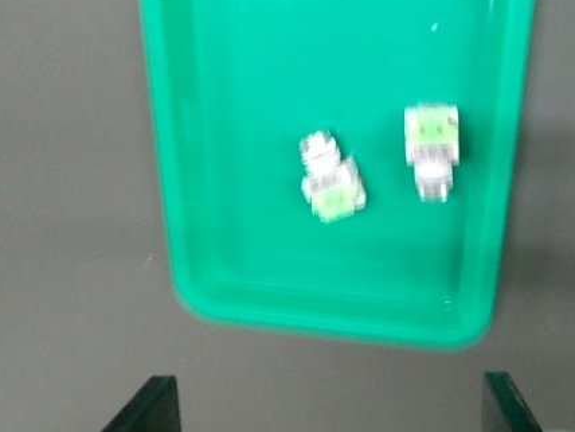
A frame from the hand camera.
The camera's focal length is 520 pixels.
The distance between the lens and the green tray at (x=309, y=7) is 37 centimetres.
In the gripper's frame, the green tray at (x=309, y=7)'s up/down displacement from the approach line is 19 centimetres up.
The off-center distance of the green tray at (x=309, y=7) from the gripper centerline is 3 centimetres to the left.
